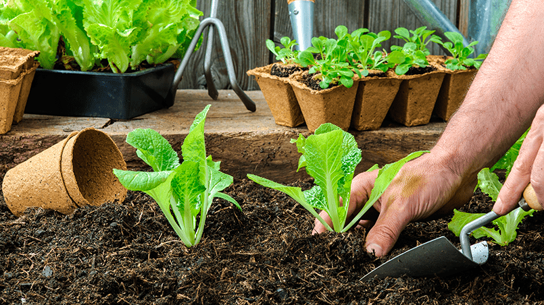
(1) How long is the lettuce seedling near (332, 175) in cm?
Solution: 14.4
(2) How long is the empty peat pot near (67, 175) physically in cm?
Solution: 11.6
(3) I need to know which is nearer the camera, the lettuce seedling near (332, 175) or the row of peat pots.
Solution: lettuce seedling
